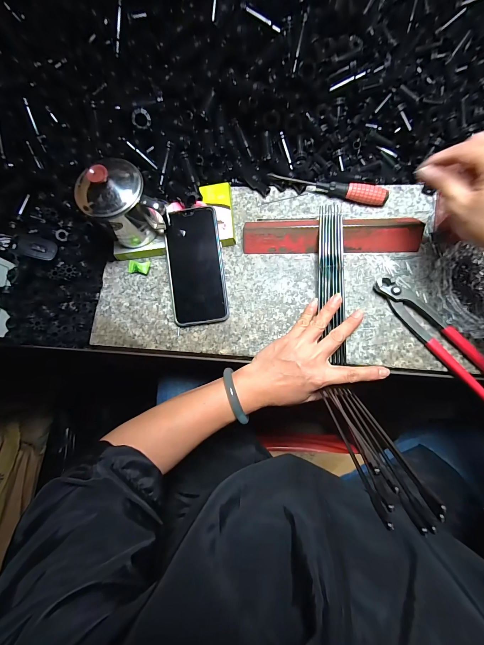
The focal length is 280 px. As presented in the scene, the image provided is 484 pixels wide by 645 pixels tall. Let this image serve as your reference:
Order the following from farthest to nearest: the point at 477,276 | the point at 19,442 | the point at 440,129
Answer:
the point at 19,442, the point at 440,129, the point at 477,276

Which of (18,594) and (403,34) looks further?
(403,34)

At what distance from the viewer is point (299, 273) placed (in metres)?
0.384

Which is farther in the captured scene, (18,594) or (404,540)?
(404,540)

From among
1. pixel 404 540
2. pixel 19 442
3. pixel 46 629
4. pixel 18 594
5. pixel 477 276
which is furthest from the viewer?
pixel 19 442

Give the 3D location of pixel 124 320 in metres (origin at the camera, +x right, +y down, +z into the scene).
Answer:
(-0.169, -0.003, 0.401)

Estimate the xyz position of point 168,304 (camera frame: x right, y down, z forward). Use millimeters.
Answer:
(-105, -25, 397)

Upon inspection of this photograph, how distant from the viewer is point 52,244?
16.71 inches

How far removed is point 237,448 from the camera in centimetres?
49.8

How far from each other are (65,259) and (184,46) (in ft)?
1.153

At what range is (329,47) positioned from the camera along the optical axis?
0.376 metres

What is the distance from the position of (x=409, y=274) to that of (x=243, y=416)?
0.925 ft

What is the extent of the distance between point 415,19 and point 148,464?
27.08 inches

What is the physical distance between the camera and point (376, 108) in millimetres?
398

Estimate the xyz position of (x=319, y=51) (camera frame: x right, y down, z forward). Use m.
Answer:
(0.105, -0.369, 0.378)

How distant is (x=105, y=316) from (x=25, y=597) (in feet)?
0.977

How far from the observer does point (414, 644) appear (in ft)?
0.601

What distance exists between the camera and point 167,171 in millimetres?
390

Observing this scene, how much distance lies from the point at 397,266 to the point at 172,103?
0.382m

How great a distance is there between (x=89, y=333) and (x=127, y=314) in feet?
0.213

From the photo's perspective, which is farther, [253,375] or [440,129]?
[440,129]

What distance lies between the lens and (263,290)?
0.384 m

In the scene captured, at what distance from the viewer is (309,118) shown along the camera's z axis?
40.6 cm
